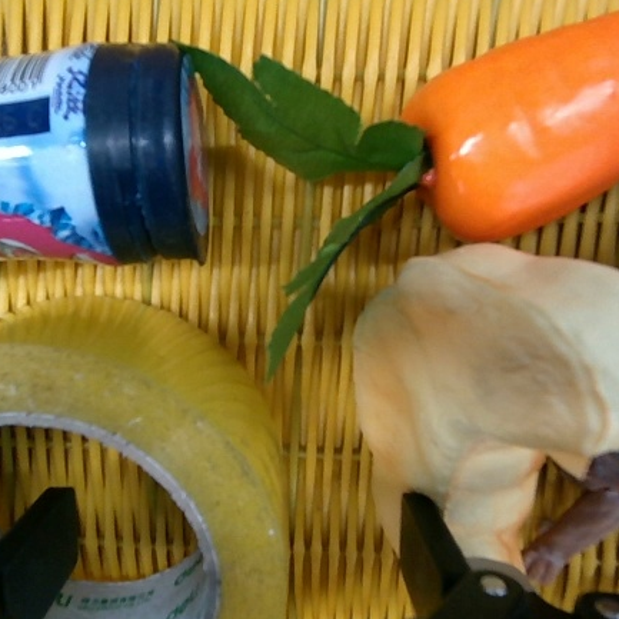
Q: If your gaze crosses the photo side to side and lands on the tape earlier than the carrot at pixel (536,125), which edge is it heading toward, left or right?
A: Right.
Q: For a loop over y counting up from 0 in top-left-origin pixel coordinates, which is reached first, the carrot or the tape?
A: The carrot.
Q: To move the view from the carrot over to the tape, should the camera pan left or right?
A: Left.
